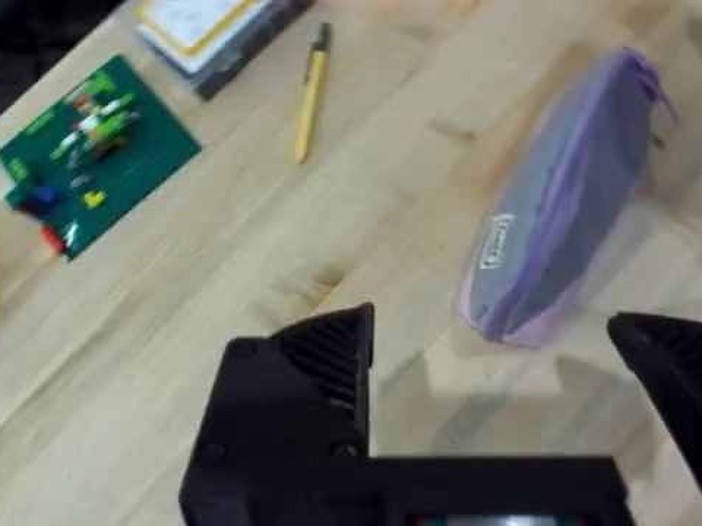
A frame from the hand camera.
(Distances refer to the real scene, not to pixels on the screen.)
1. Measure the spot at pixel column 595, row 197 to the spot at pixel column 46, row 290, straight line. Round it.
47 cm
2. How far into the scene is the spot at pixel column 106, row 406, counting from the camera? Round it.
45 cm
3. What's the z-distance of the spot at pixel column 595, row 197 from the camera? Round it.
35 cm
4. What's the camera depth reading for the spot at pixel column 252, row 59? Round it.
52 cm
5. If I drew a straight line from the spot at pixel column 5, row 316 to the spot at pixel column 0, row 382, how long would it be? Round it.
6 cm
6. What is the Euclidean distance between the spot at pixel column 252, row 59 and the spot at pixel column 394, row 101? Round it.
15 cm
